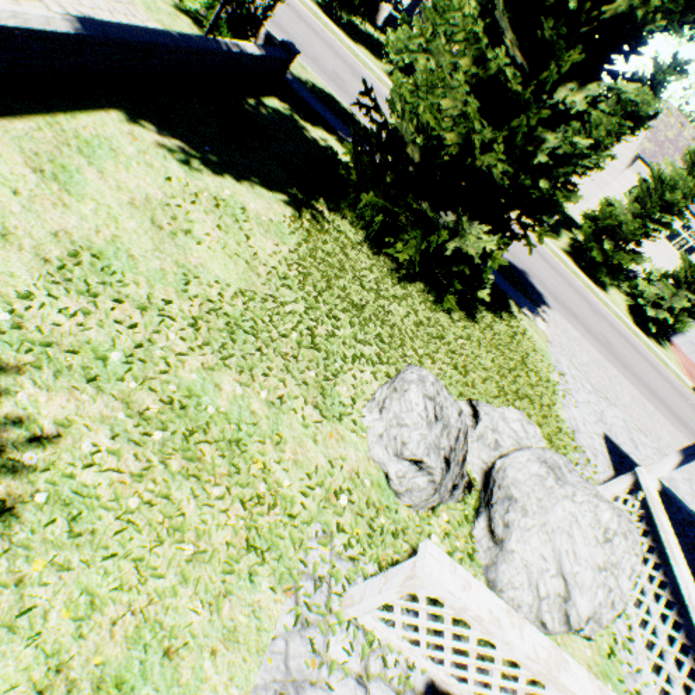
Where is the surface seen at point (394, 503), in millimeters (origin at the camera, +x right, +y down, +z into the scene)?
(562, 1795, 5391)

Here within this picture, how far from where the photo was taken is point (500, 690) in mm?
4833

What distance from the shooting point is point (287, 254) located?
7.06m

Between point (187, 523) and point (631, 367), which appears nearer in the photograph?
point (187, 523)

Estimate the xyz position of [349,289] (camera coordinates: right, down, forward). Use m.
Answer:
(0.05, -1.03, 7.65)

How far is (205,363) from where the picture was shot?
480cm

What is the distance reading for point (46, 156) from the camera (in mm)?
5041

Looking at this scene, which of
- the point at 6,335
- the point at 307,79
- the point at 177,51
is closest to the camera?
the point at 6,335

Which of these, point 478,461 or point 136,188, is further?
point 478,461

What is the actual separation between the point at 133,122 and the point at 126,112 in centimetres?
21

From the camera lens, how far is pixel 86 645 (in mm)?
2993

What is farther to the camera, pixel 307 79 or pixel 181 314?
pixel 307 79

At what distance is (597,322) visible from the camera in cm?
2082

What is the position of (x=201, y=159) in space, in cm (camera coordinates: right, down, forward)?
(-235, -306, 707)

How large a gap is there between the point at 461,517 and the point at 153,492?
396cm

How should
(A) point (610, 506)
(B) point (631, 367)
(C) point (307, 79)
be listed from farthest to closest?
1. (B) point (631, 367)
2. (C) point (307, 79)
3. (A) point (610, 506)

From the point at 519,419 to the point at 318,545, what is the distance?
4406 millimetres

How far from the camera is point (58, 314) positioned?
160 inches

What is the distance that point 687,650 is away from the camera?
7788mm

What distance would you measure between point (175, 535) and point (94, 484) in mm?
729

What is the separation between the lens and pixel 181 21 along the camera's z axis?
32.7 ft

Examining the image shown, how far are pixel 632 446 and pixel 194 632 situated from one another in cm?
1310

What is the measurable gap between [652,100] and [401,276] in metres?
22.9
